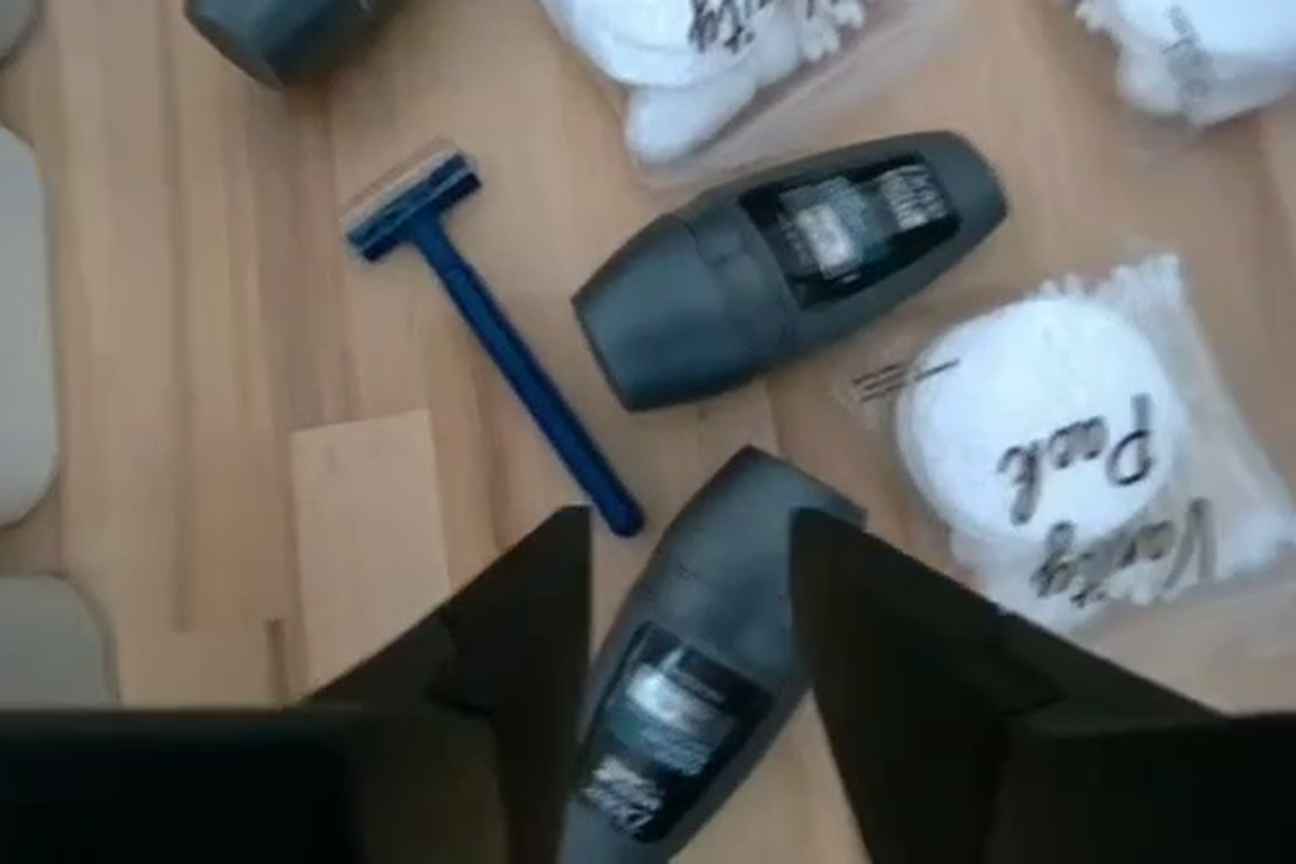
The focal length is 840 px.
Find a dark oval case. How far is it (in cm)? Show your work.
Pixel: (697, 645)
Opposite edges: (611, 631), (787, 718)
Apparent size = sqrt((787 - 611)^2 + (718 - 631)^2) = 196 px
Real size ≈ 4.3 cm
Distance = focal length * real size / apparent size = 840 * 4.3 / 196 = 18.4 cm
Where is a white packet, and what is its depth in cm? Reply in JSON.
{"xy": [1080, 453], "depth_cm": 19.1}
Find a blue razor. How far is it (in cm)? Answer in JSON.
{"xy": [518, 366], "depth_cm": 22.0}
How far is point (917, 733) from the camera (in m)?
0.071
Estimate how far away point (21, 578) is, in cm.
22.7
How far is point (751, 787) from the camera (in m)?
0.211
